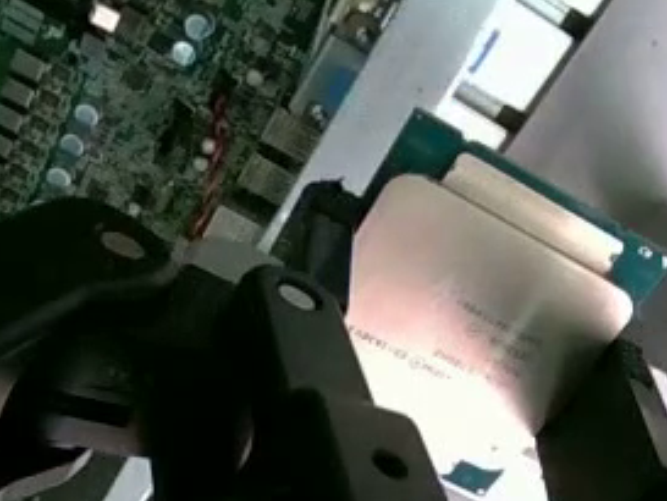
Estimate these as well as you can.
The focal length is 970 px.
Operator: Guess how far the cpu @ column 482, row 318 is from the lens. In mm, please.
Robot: about 146 millimetres
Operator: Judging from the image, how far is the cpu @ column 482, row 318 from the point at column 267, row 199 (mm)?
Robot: about 197 millimetres
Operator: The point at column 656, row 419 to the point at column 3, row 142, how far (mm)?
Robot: about 271 millimetres
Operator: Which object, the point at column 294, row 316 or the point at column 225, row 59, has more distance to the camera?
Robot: the point at column 225, row 59
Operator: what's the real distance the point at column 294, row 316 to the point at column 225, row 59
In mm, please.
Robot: about 238 millimetres
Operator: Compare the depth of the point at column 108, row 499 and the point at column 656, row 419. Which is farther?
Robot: the point at column 108, row 499
